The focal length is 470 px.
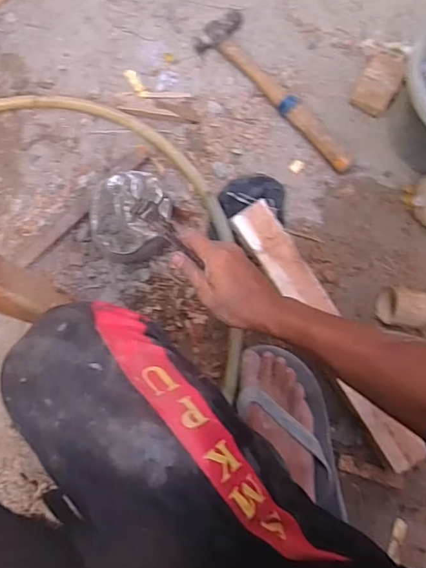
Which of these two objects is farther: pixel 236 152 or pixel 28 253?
pixel 236 152

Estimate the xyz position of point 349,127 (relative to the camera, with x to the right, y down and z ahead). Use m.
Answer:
(0.222, -0.268, 0.805)

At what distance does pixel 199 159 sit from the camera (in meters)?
0.75

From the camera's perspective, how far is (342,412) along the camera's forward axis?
0.73m

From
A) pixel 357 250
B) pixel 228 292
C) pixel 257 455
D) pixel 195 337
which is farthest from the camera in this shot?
pixel 357 250

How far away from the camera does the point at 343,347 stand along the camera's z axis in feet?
1.54

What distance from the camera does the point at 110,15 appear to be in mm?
751

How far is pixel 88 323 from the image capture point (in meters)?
0.38

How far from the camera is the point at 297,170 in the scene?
77.6 cm

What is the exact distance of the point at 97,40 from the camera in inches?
29.28

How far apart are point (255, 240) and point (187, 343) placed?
0.18m

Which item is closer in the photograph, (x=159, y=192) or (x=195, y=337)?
(x=159, y=192)

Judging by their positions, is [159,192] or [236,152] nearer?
[159,192]

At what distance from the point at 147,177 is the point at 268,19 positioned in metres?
0.40

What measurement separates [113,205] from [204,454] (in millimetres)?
358

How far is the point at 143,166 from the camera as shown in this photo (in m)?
0.72

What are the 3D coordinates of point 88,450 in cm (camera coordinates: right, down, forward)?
(-9.7, 12.5, 36.1)

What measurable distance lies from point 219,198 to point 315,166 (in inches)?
7.03

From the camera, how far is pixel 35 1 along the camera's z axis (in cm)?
72.7

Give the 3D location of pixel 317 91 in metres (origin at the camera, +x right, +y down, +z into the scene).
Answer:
(0.173, -0.332, 0.801)

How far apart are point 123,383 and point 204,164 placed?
0.47m

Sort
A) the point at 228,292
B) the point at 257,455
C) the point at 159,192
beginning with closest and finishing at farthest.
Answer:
the point at 257,455, the point at 228,292, the point at 159,192

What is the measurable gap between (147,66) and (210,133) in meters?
0.16
